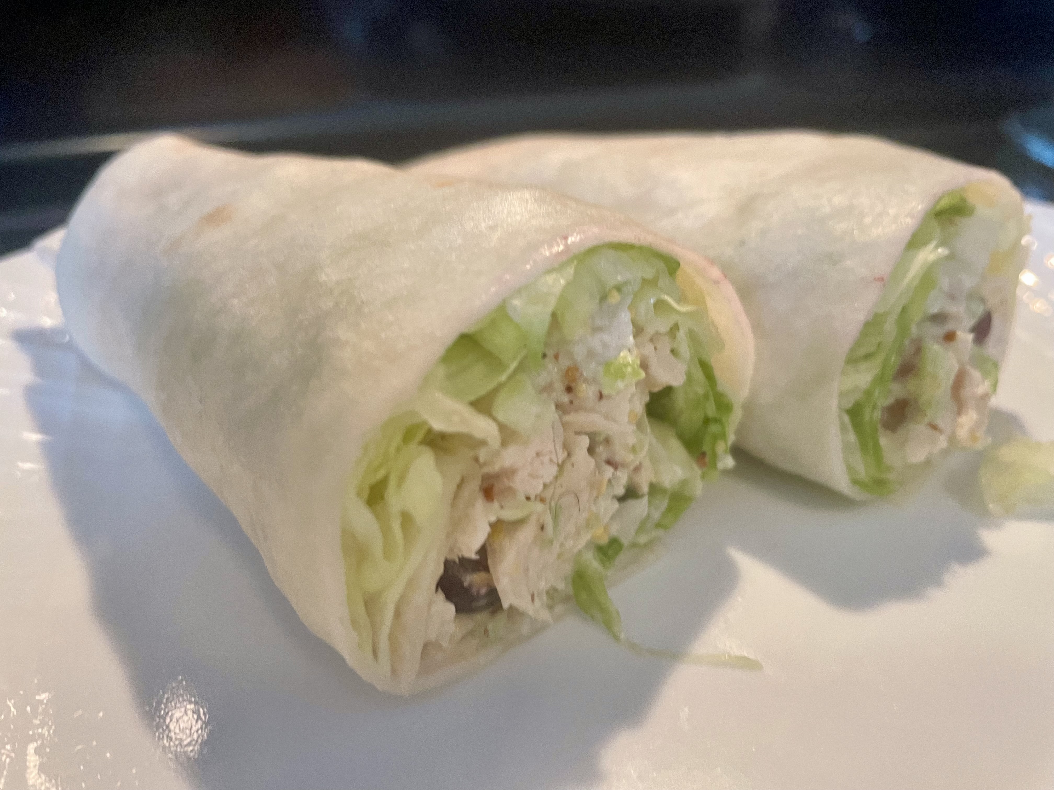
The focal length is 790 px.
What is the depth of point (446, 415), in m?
0.120
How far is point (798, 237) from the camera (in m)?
0.125
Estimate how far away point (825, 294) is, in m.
0.125
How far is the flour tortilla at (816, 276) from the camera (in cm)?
15.0
